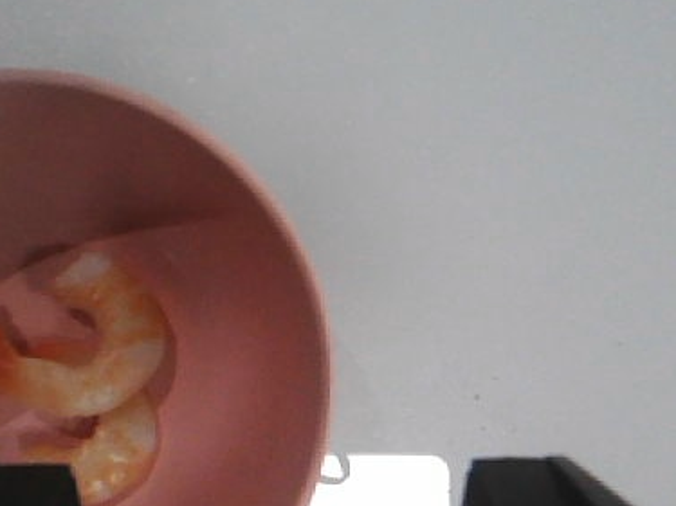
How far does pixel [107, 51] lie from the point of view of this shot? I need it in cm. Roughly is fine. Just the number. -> 25
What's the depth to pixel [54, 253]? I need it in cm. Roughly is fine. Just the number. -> 24
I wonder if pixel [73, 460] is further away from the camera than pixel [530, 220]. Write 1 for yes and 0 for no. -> 0
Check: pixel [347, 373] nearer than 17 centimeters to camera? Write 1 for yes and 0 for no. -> 0
